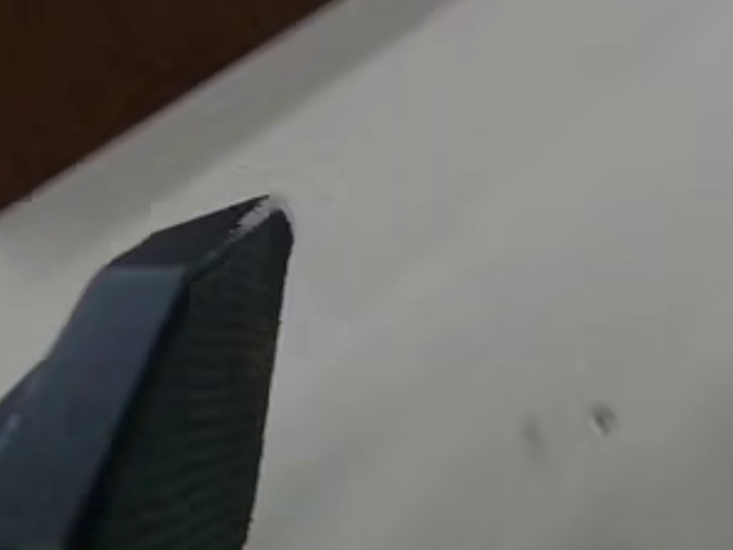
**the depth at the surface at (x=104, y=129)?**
20.1 centimetres

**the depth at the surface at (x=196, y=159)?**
19.3 centimetres

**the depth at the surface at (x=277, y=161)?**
18.9 centimetres

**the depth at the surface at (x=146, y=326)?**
7.3 centimetres

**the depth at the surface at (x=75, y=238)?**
18.7 centimetres

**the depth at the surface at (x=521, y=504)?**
13.8 centimetres

